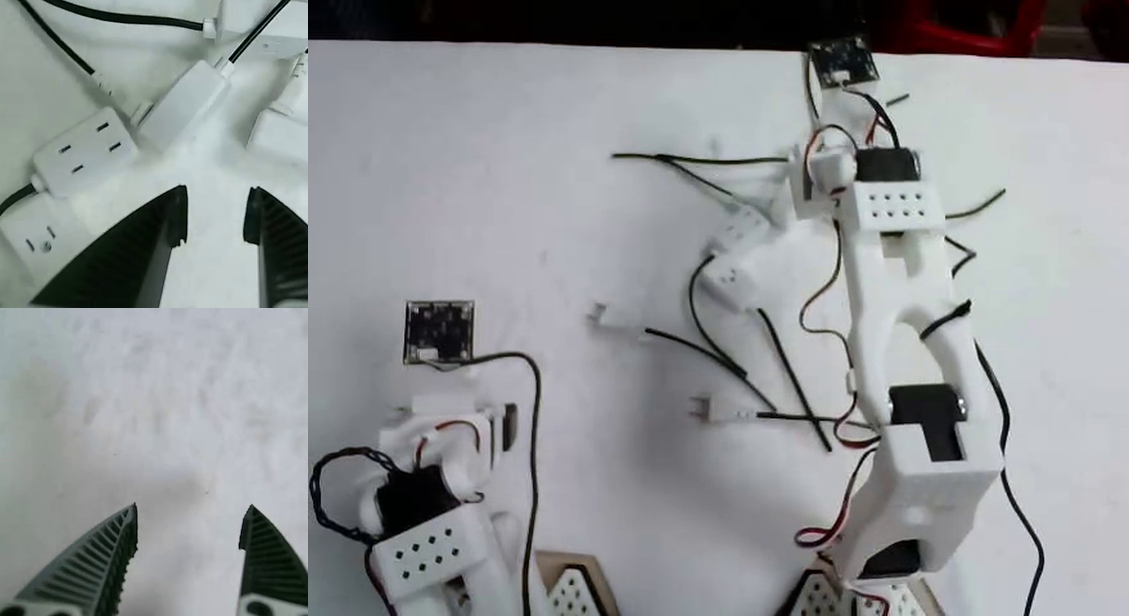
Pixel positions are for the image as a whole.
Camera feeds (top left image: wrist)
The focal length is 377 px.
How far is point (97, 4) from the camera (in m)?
0.210
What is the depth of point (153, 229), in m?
0.111
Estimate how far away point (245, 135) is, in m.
0.211
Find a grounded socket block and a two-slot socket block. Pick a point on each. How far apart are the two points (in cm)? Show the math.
Grounded socket block: pixel (38, 242), depth ≈ 18.7 cm
Two-slot socket block: pixel (83, 157), depth ≈ 20.5 cm
Difference in the image plane ≈ 4.5 cm
Depth difference = 20.5 - 18.7 = 1.8 cm
Distance = √(difference in the image plane² + depth difference²) = √(4.5² + 1.8²) = 4.8 cm
